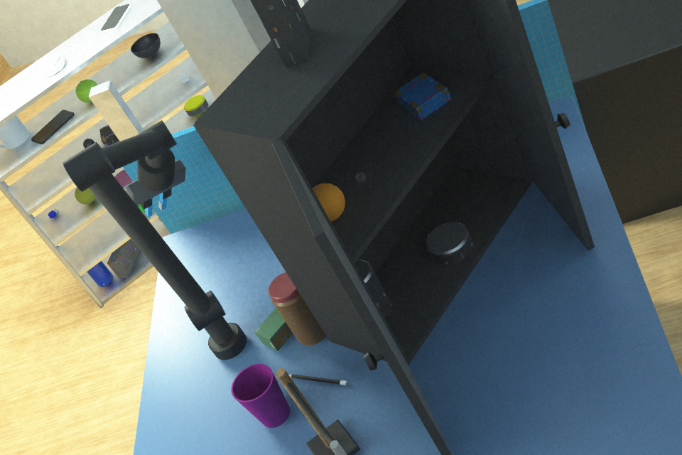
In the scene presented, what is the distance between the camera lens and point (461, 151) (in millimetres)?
2004

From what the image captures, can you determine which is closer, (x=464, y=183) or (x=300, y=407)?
(x=300, y=407)

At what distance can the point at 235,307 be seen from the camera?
80.10 inches

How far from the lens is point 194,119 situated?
3567mm

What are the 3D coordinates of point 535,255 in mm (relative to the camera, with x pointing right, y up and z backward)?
(359, -52, -1812)

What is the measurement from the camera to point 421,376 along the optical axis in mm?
1717

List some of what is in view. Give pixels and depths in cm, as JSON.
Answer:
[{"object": "can", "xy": [449, 242], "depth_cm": 185.4}, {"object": "box", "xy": [422, 96], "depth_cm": 176.0}]

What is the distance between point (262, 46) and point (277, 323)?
4.231ft

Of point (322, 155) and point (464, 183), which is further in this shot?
point (464, 183)

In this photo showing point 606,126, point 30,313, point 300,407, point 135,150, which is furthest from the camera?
point 30,313

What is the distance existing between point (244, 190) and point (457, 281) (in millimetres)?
473

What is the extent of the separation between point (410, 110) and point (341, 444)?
1.982 feet

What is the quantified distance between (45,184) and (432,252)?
6.226 feet

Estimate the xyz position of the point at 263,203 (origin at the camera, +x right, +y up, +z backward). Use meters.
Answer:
(-0.125, 0.038, -1.578)

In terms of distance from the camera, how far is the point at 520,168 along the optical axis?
193.2cm

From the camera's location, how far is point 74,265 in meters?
3.496

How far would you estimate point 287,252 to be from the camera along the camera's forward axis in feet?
5.463

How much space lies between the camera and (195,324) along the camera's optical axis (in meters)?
1.860
